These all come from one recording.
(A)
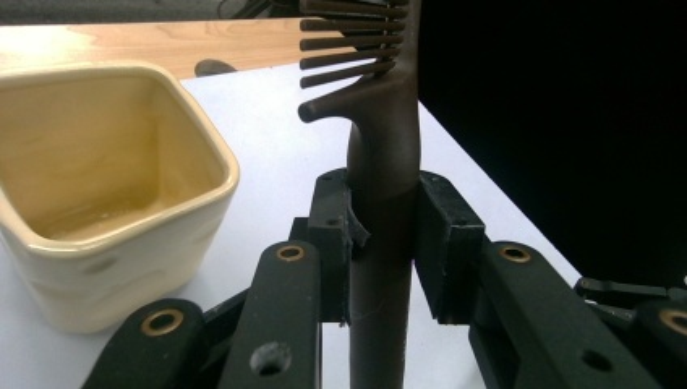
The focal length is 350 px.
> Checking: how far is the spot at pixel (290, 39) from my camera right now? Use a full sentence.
Measured from the camera, the spot at pixel (290, 39) is 484 millimeters away.
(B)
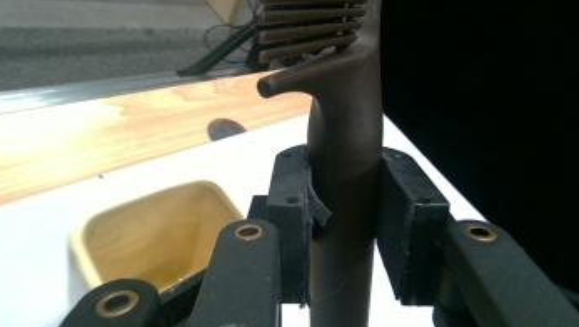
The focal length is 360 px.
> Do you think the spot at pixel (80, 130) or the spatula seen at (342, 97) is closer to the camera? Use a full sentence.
Looking at the spot at pixel (80, 130) and the spatula seen at (342, 97), what sits nearer the lens is the spatula seen at (342, 97).
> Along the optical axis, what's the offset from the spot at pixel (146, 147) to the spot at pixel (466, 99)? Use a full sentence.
The additional distance from the camera to the spot at pixel (466, 99), beyond the spot at pixel (146, 147), is 681 millimeters.
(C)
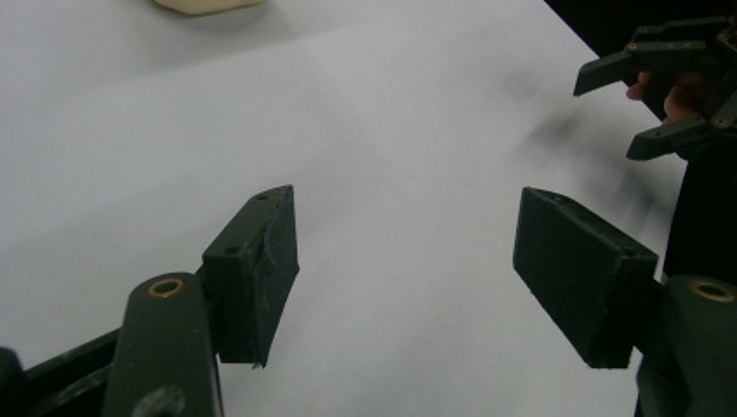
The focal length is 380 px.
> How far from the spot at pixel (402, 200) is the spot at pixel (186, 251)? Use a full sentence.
Measured point to point, the spot at pixel (186, 251) and the spot at pixel (402, 200) are 113 millimeters apart.
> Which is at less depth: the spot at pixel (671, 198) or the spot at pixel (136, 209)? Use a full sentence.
Comparing the spot at pixel (671, 198) with the spot at pixel (136, 209), the nearer to the camera is the spot at pixel (136, 209).
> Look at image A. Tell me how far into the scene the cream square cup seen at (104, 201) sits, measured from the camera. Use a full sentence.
The camera's distance to the cream square cup seen at (104, 201) comes out to 215 millimeters.
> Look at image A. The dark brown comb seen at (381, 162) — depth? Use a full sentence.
The camera sees the dark brown comb seen at (381, 162) at a depth of 89 millimeters.
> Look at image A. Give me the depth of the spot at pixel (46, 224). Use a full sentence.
Looking through the camera, the spot at pixel (46, 224) is about 199 millimeters away.
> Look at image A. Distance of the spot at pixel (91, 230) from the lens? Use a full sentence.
The depth of the spot at pixel (91, 230) is 214 millimeters.
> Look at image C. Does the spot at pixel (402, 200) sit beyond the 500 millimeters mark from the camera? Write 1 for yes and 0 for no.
0
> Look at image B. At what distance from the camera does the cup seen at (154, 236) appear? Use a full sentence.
In camera coordinates, the cup seen at (154, 236) has a depth of 217 millimeters.
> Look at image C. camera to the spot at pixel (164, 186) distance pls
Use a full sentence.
Looking through the camera, the spot at pixel (164, 186) is about 156 millimeters away.
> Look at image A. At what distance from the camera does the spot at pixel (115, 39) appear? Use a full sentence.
From the lens, the spot at pixel (115, 39) is about 335 millimeters away.
